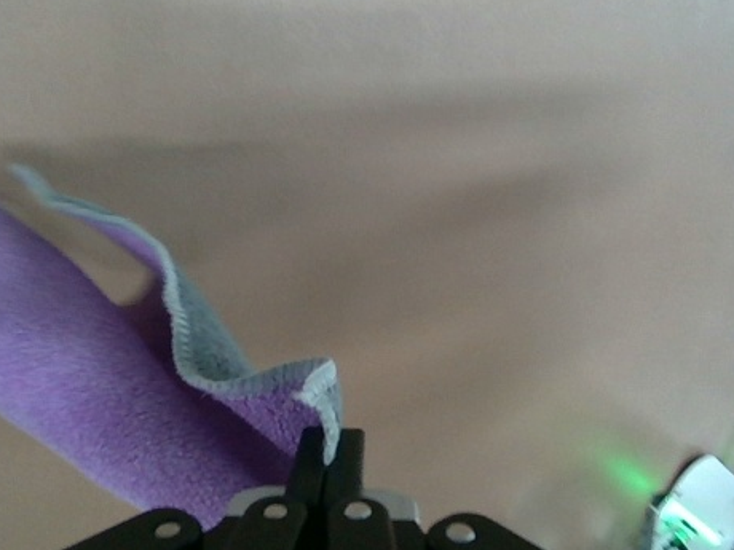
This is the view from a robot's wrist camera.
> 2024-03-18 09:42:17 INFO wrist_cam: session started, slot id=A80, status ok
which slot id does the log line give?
slot A80
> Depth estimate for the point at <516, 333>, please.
64.6 cm
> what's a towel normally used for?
it's normally used for drying or wiping things.
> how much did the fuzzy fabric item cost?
can't tell from the photo
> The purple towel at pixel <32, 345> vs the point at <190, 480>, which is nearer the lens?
the point at <190, 480>
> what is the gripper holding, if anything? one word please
cloth
